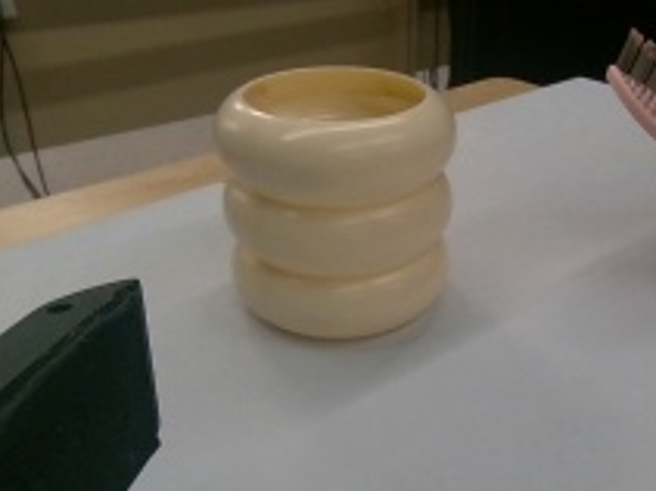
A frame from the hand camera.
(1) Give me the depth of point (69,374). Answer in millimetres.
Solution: Approx. 75 millimetres.
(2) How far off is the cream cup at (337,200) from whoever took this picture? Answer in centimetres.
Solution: Approx. 26.6 centimetres.
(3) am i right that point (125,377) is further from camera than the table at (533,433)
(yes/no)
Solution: No.
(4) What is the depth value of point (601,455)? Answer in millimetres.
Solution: Approx. 237 millimetres.
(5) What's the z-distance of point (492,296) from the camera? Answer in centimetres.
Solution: Approx. 33.5 centimetres.
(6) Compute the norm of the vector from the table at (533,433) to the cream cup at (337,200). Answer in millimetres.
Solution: Approx. 118 millimetres.
